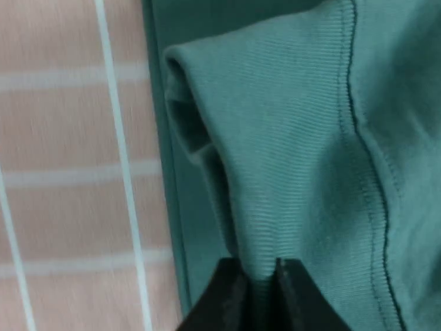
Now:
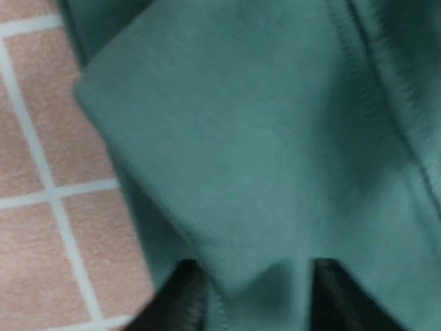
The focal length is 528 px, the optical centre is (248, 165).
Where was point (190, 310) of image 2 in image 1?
on the gripper
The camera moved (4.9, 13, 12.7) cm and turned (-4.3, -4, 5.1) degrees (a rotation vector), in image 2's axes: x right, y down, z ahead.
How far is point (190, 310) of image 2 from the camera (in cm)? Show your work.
Same point in image 1: it moves with the camera, so can't triangulate
Depth ~ 9.3 cm
